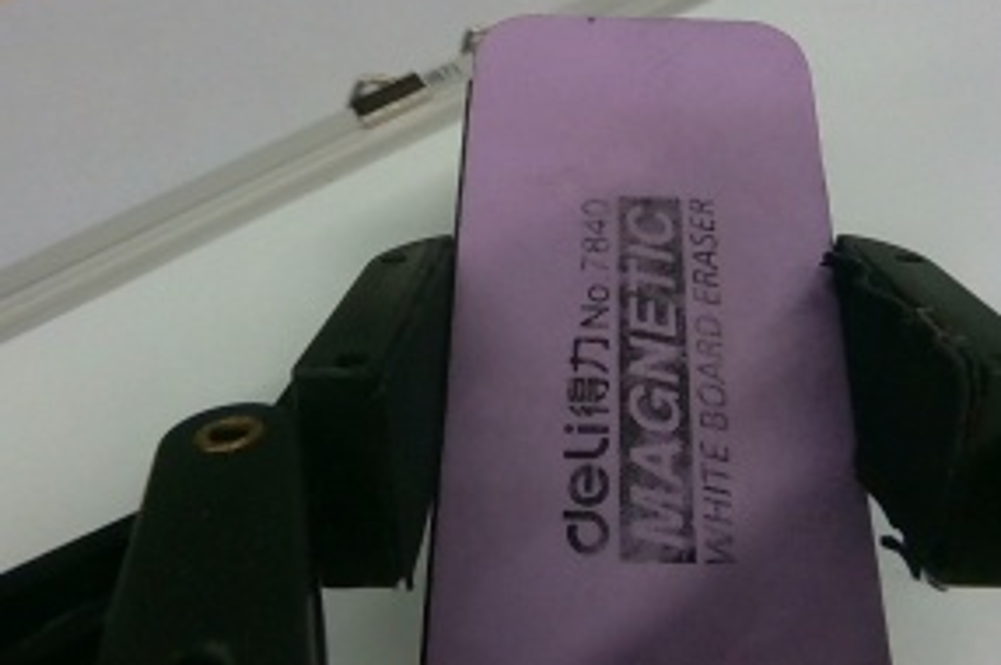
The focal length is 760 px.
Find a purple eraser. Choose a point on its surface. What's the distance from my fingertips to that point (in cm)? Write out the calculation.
Where the fingertips would meet: at (635, 320), depth ~ 11.4 cm
Purple eraser: at (656, 540), depth ~ 7.7 cm
Ahead = object depth - fingertip depth = 7.7 - 11.4 = -3.7 cm
Right of the fingertips ~ -0.1 cm
Down from the fingertips ~ 2.0 cm
Distance = sqrt(ahead**2 + right**2 + down**2) = sqrt((-3.7)**2 + (-0.1)**2 + 2.0**2) = 4.2 cm
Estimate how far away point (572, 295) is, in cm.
8.7
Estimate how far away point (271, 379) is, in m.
0.156
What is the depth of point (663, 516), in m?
0.078
